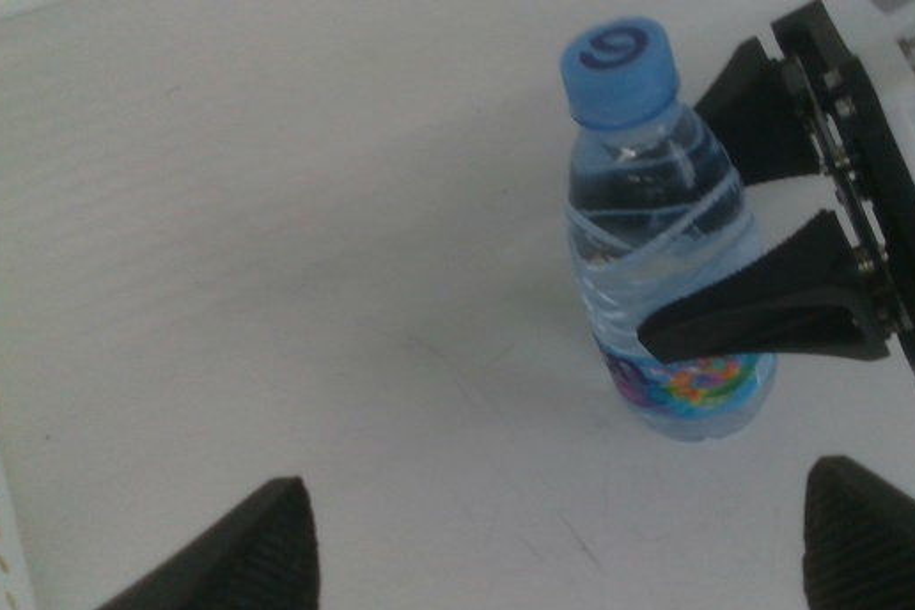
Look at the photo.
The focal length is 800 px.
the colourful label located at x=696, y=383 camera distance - 27.1cm
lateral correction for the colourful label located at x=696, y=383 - 4.8cm right
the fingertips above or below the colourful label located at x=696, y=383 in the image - below
